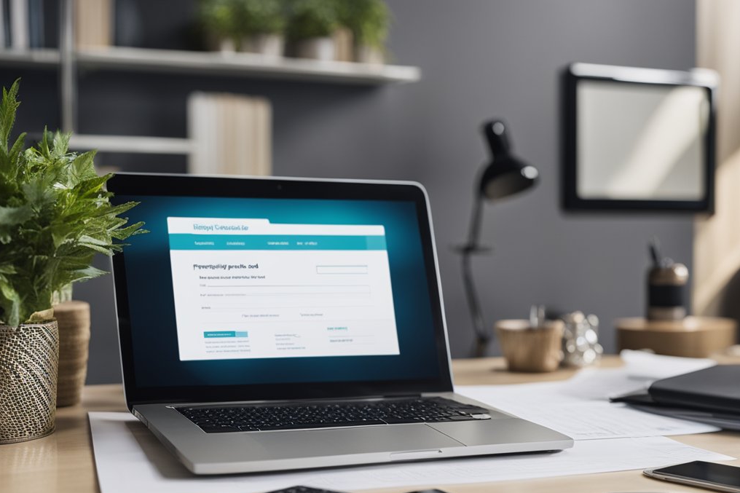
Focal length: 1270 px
[request] How about the laptop at x=292, y=328, does it exceed 60 centimetres across? Write 1 for yes and 0 for no.
[reply] 0
[request] Which lies at a shorter distance from the camera: the round wooden box or the laptop at x=292, y=328?
[reply] laptop
[request] Length of the laptop at x=292, y=328 (longest side)? Use cm. Number only.
[reply] 40.8
[request] hey which is further back, the white smartphone at x=733, y=480 or the laptop keyboard
[reply] laptop keyboard
